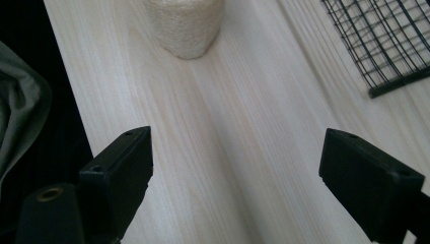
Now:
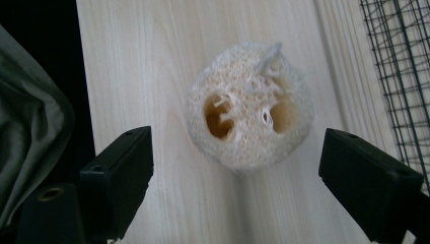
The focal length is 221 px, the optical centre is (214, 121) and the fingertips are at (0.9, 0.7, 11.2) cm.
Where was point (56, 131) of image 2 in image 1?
[34, 100]
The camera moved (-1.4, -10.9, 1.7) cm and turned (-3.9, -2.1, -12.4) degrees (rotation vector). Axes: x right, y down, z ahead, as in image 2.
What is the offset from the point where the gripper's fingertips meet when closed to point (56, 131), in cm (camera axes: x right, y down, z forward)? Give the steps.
Match in image 1: (34, 100)
Lens distortion: small
With the camera's turn undone = (34, 100) rotated by (3.9, 2.1, 12.4) degrees = (55, 49)
Shift in y = 49 - 131 = -82 px
Pixels from centre = 49 - 121 = -72 px
Depth = (focal length × move down - pixels from centre × move ahead) / shift = (221 × (-10.9) - (-72) × 1.7) / (-82) = (-2408.9 - (-122.4)) / (-82) = -2286.5 / (-82) = 27.9 cm
Right of the camera ≈ -20.2 cm
Down from the camera ≈ 1.3 cm
From the fingertips = (right, down, depth) - fingertips = (-20.2, 1.3, 27.9) - (0.9, 0.7, 11.2) = (-21.1, 0.6, 16.7) cm
Would closing now pinch that exact spot? no
